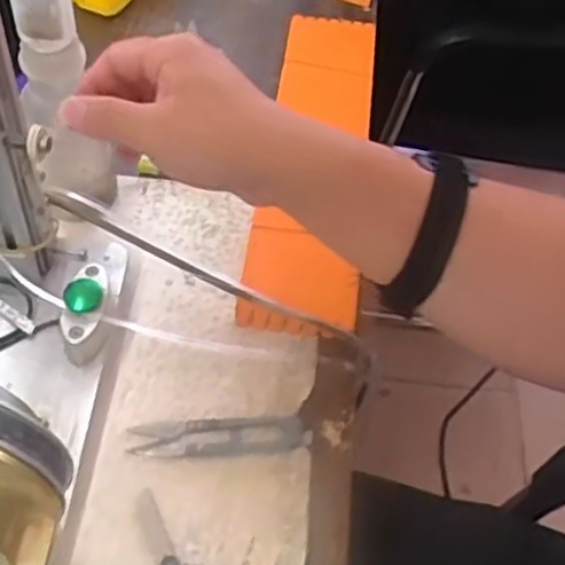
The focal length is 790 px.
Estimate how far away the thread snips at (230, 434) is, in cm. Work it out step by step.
Endpoints: (127, 448), (310, 438)
True size ≈ 11.2 cm
Size in pixels = √((310 - 127)² + (448 - 438)²) = 183 px
Distance from the camera = focal length · true size / size in pixels = 790 · 11.2 / 183 = 48.3 cm
